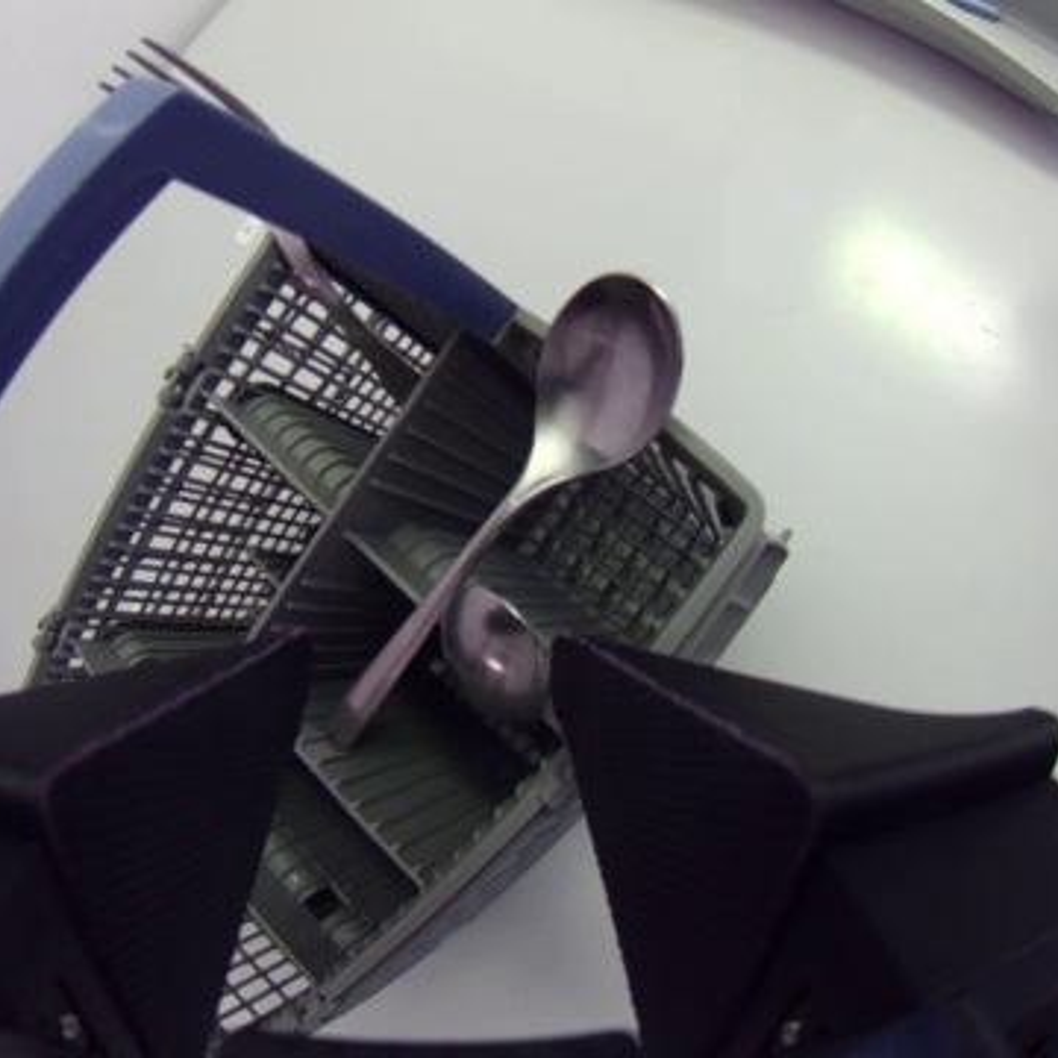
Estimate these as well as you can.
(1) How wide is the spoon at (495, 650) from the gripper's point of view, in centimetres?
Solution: 1.9 centimetres
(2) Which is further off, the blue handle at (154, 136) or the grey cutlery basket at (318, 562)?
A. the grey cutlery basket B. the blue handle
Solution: A
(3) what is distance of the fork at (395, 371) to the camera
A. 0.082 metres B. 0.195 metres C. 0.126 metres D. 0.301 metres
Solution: B
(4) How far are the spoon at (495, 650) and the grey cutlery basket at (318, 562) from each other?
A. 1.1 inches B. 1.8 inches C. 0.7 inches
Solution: B
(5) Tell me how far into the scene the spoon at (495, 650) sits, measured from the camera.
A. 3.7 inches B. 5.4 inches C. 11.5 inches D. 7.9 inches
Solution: B
